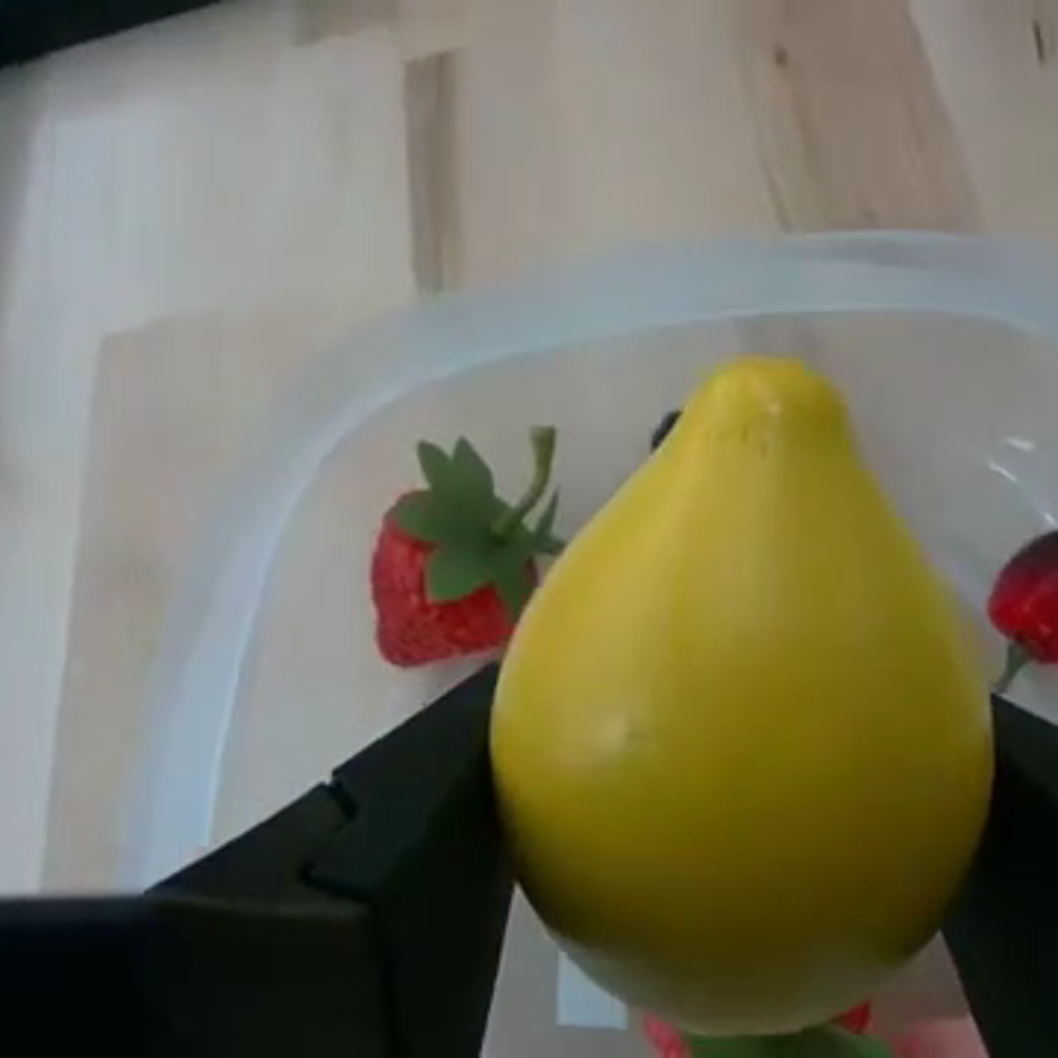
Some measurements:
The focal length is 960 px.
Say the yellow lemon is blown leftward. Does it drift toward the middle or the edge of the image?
The middle.
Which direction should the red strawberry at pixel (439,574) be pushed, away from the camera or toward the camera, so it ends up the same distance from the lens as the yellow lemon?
Toward the camera.
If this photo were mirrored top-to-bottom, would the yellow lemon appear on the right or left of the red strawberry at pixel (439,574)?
Right.
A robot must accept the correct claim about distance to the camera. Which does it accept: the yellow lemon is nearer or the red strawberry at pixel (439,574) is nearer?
The yellow lemon is nearer.
